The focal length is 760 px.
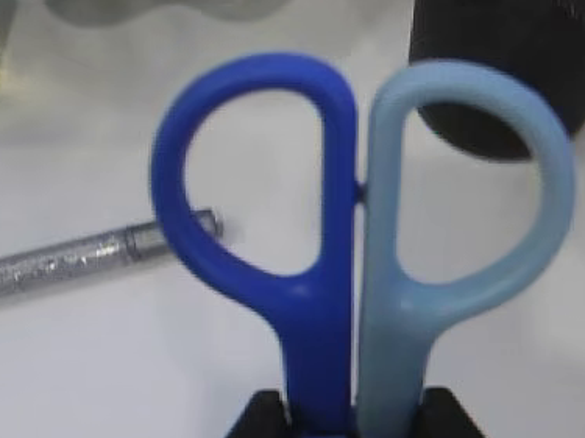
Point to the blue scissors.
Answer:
(354, 295)

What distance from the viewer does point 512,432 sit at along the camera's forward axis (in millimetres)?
262

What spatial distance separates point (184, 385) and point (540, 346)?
13.0cm

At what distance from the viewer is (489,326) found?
0.910 feet

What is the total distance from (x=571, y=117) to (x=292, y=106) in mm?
112

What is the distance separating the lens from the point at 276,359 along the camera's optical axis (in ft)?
0.915

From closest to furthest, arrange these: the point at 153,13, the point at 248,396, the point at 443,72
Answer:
the point at 443,72, the point at 248,396, the point at 153,13

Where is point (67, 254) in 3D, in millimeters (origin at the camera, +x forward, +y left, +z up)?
(291, 82, -13)

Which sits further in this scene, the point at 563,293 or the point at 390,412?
the point at 563,293

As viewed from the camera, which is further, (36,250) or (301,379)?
(36,250)

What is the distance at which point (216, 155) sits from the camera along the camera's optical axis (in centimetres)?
31.4

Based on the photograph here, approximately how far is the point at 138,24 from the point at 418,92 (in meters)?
0.270

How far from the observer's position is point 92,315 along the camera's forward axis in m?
0.291

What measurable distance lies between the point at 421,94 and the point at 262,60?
0.020 meters

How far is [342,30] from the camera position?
1.095 ft

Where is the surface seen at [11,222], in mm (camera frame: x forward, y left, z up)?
(309, 108, -2)

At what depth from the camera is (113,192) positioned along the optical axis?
311 mm

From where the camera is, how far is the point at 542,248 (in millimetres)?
100
